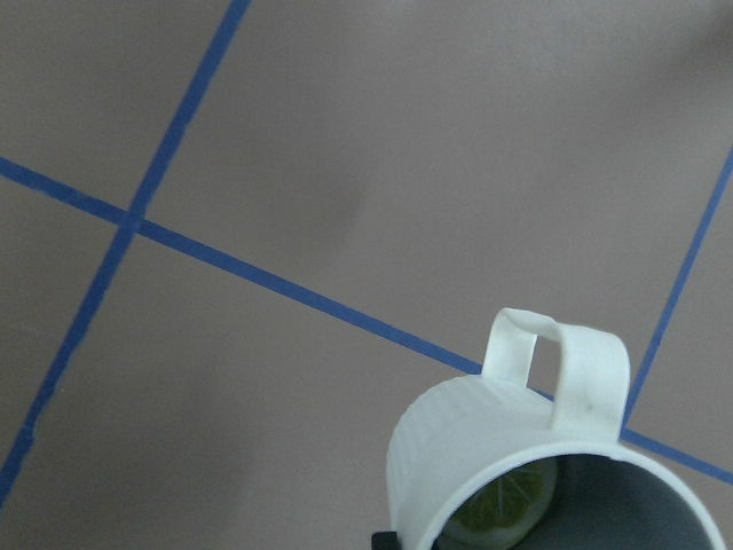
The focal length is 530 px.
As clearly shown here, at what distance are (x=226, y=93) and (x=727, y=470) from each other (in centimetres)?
52.3

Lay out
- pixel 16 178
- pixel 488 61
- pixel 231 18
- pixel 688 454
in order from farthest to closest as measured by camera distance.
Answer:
pixel 688 454 > pixel 488 61 > pixel 231 18 > pixel 16 178

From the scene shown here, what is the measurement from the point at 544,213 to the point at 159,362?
289 millimetres

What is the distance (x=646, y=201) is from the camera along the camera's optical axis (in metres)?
0.424

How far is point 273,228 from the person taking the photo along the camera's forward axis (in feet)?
1.131

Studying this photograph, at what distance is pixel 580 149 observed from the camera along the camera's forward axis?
0.403 metres

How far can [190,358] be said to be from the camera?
33.8 cm

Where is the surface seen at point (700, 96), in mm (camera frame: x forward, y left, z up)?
(430, -270, 147)

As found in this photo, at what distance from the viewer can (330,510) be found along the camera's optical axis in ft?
1.225

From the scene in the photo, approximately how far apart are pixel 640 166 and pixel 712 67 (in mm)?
107

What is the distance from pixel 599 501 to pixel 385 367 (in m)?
0.204

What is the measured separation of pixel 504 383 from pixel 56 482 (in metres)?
0.281

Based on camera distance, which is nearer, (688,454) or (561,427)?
(561,427)

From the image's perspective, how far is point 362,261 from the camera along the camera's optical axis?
1.193 ft

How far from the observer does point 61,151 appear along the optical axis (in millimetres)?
307

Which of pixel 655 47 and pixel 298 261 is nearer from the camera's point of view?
pixel 298 261

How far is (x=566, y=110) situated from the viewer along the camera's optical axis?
0.397 m

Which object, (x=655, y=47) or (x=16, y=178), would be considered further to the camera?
(x=655, y=47)

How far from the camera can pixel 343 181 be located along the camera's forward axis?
1.164 feet

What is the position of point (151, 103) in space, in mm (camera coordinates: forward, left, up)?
(318, 129, 104)

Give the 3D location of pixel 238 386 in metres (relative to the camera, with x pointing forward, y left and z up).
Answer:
(0.348, 0.084, -0.071)

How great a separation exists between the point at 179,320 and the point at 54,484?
0.403 ft

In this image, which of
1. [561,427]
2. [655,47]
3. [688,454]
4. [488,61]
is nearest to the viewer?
[561,427]
